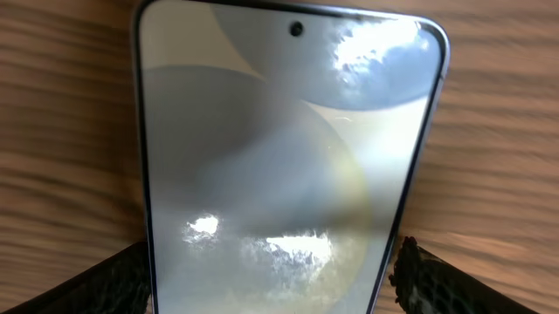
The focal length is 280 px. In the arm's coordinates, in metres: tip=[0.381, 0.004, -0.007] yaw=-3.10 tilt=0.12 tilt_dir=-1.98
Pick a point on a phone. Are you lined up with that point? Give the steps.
Phone: at (288, 90)
Where the gripper would land: (277, 257)
Error right in the image ≈ 0.002 m
Error up in the image ≈ 0.056 m
Image right, in the arm's axes = (cos(yaw), sin(yaw)) = (cos(-3.10), sin(-3.10)) = (-0.999, -0.042)
Image up, in the arm's axes = (-sin(yaw), cos(yaw)) = (0.042, -0.999)
Move = error right × image right + error up × image up = 0.002 × (-0.999, -0.042) + 0.056 × (0.042, -0.999) = (0.000, -0.056) m
Goal = tip + move = (0.381, 0.004) + (0.000, -0.056) = (0.381, -0.052) m
Distance to move = √(0.000² + (-0.056)²) = 0.056 m
Lined up (within 0.02 m)? 0.056 ≥ 0.02, so no
